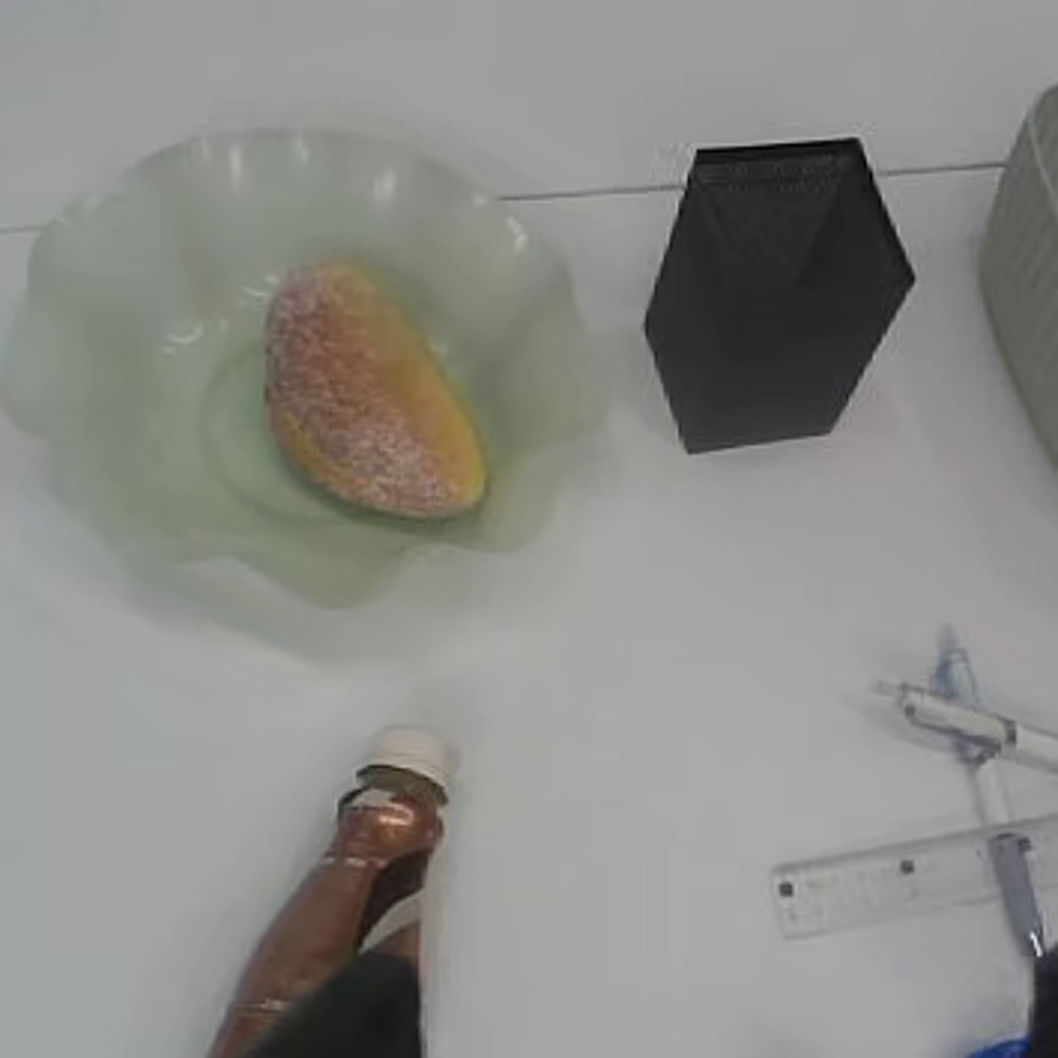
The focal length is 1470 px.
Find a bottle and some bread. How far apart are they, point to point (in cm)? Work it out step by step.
Bottle: at (354, 904), depth ≈ 48.1 cm
Bread: at (369, 416), depth ≈ 54.7 cm
Offset across the image ≈ 17.1 cm
Depth offset = 54.7 - 48.1 = 6.6 cm
Total distance = √(offset across the image² + depth offset²) = √(17.1² + 6.6²) = 18.3 cm
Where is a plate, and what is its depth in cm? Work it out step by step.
Location: (135, 351)
Edge pixels: (23, 298), (595, 427)
Span in pixels = √((595 - 23)² + (427 - 298)²) = 586 px
Real span ≈ 21.4 cm
Distance from the camera = focal length × real span / span in pixels = 1470 × 21.4 / 586 = 53.7 cm
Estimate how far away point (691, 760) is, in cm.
58.6
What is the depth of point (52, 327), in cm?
54.6
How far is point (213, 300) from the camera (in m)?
0.608
